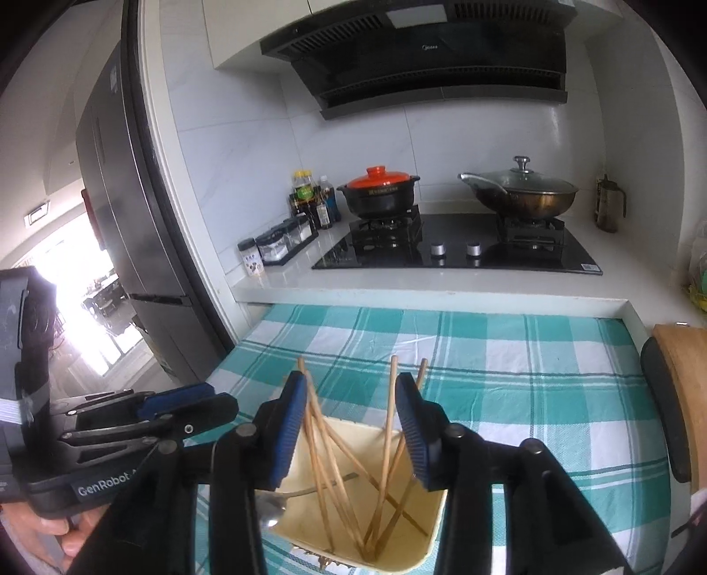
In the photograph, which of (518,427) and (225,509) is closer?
(225,509)

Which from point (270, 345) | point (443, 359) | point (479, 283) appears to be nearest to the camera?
point (443, 359)

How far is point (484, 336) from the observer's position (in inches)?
17.93

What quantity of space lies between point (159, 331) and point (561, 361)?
1.619 m

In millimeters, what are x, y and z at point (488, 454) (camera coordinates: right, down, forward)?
(42, 45, 65)

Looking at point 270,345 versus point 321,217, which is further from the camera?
point 321,217

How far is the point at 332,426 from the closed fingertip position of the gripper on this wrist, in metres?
0.145

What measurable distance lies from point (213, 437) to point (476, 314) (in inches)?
21.18

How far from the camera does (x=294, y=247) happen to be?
0.895 metres

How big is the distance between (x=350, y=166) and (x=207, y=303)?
0.751 meters

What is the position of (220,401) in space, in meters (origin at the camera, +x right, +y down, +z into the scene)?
(-0.076, 0.057, 0.141)

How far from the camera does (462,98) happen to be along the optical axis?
0.637m

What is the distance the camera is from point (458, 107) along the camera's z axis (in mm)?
711

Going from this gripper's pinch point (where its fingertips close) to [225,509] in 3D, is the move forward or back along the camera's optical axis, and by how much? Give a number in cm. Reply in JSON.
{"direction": "back", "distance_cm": 8.4}

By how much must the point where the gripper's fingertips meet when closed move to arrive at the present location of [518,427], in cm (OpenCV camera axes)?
(23.3, 13.1, 16.6)

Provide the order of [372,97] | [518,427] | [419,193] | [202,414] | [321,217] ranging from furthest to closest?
[321,217]
[419,193]
[372,97]
[518,427]
[202,414]

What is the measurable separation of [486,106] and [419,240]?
58.8cm

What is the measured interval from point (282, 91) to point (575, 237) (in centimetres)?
123.1

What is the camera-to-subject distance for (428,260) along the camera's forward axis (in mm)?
626

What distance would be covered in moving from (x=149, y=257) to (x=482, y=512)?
43.86 inches

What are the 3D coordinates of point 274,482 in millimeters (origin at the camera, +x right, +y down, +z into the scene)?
(-21, 51, 64)

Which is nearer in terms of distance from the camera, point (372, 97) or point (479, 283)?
point (479, 283)

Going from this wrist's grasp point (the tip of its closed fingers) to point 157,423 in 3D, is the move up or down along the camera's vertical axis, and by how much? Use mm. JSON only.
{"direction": "down", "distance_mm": 22}

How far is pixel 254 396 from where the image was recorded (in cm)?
46.3

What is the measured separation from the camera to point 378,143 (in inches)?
35.72

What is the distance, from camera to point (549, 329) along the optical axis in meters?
0.413

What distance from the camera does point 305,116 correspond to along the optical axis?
92.6 centimetres
